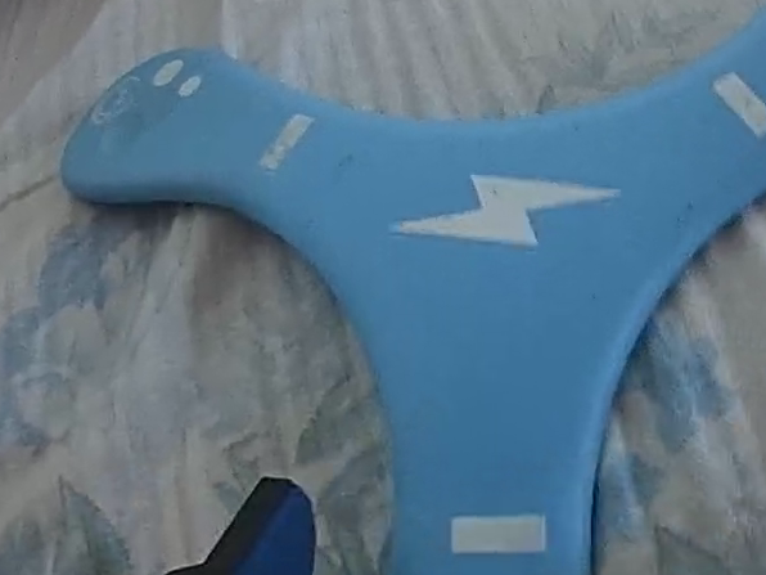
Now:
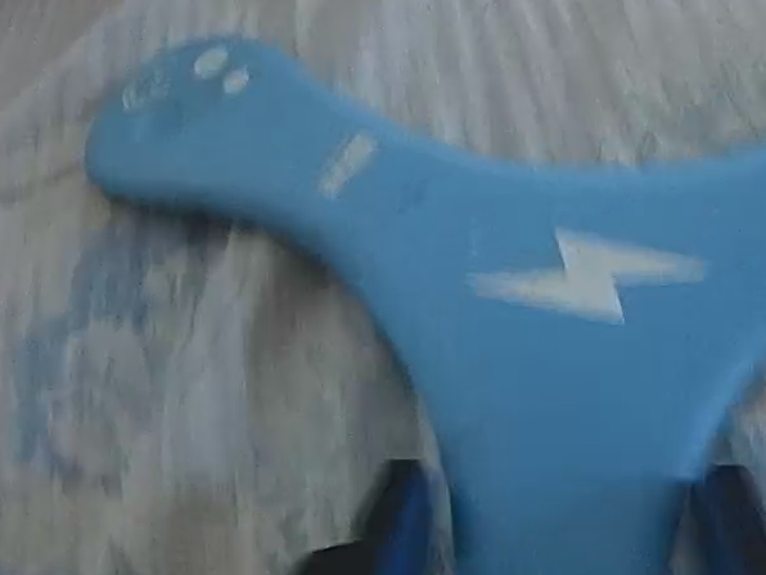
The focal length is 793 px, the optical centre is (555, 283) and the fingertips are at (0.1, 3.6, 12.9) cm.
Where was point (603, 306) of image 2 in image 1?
[518, 238]
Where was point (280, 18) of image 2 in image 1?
[212, 38]
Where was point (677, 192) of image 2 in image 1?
[584, 130]
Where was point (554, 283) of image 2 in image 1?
[472, 222]
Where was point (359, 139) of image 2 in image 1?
[296, 119]
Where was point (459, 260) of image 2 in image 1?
[386, 211]
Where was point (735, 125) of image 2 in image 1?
[627, 67]
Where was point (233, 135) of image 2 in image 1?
[187, 131]
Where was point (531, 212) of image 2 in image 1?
[450, 164]
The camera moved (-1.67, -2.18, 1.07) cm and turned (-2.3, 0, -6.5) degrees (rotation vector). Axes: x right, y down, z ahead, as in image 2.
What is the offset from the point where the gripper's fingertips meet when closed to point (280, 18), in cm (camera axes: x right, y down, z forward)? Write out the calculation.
Same point in image 1: (212, 38)
Lens distortion: too large to triangulate
Depth ≈ 19.0 cm
Right of the camera ≈ -7.2 cm
Down from the camera ≈ -6.9 cm
From the fingertips = (right, down, depth) − fingertips = (-7.2, -6.9, 19.0) − (0.1, 3.6, 12.9) = (-7.3, -10.5, 6.1) cm
If I closed now, would that point be between the fingertips? no
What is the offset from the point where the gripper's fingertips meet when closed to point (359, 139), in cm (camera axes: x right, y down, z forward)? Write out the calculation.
Same point in image 1: (296, 119)
Lens distortion: too large to triangulate
Depth ≈ 15.6 cm
Right of the camera ≈ -4.0 cm
Down from the camera ≈ -2.9 cm
From the fingertips = (right, down, depth) − fingertips = (-4.0, -2.9, 15.6) − (0.1, 3.6, 12.9) = (-4.1, -6.5, 2.7) cm
If I closed now, would that point be between the fingertips? no
